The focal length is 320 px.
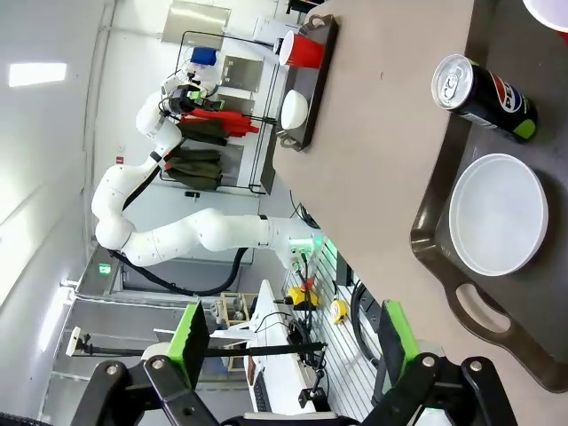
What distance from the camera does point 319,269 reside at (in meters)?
1.047

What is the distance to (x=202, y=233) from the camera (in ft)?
3.365

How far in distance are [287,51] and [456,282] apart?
0.690 meters

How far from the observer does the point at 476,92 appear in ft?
0.704

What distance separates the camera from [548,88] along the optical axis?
0.750 ft

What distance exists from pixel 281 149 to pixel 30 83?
95.09 inches

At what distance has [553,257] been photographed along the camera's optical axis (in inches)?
8.95

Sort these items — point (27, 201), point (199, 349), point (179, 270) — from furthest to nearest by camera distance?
point (179, 270) → point (27, 201) → point (199, 349)

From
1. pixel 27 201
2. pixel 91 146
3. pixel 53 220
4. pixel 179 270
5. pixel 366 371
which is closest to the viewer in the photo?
pixel 366 371

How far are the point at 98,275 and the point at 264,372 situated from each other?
352.3 cm

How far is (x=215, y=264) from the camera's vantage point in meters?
4.832

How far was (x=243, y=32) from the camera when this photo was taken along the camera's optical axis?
328.4 centimetres

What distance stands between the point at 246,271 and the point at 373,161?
442.5 cm

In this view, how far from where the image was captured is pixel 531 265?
25.2cm

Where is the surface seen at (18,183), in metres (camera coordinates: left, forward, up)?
(2.291, 2.031, 0.314)

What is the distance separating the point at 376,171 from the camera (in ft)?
1.773

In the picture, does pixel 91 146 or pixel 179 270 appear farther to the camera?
pixel 179 270

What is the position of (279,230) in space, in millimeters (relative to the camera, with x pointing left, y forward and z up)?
(31, 1070, -33)

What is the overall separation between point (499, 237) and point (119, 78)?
4.048m

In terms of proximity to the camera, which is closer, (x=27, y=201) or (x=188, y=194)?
(x=27, y=201)

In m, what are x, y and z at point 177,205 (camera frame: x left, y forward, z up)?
(1.485, 4.161, 0.199)

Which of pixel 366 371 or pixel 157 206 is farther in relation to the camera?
pixel 157 206

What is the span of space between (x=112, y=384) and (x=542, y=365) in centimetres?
32.5
